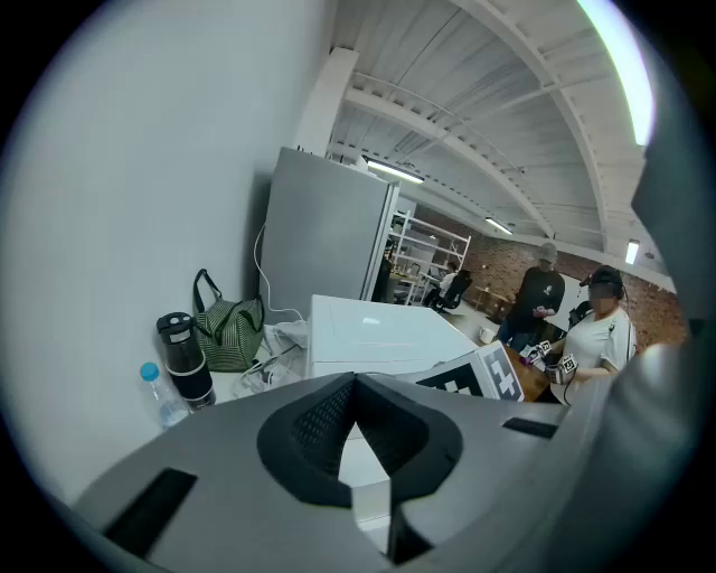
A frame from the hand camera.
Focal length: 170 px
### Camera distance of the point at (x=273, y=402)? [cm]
Close to 6.0 cm.

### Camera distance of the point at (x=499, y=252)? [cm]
Close to 367.5 cm.

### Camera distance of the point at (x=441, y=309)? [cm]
Close to 343.6 cm.

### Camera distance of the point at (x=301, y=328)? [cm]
Close to 59.9 cm.

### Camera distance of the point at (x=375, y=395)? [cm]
Close to 7.8 cm.

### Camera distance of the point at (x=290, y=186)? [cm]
Close to 61.4 cm.

